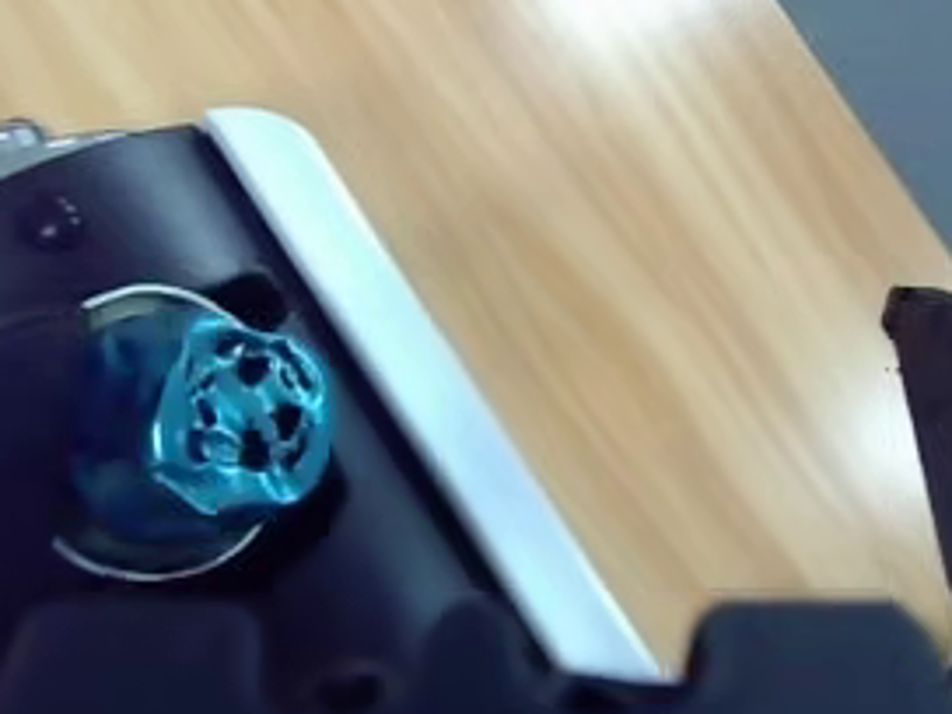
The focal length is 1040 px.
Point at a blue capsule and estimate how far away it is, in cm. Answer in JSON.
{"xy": [204, 425], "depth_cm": 12.3}
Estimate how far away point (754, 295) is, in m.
0.437
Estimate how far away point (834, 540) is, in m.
0.416
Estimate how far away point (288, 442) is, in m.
0.130
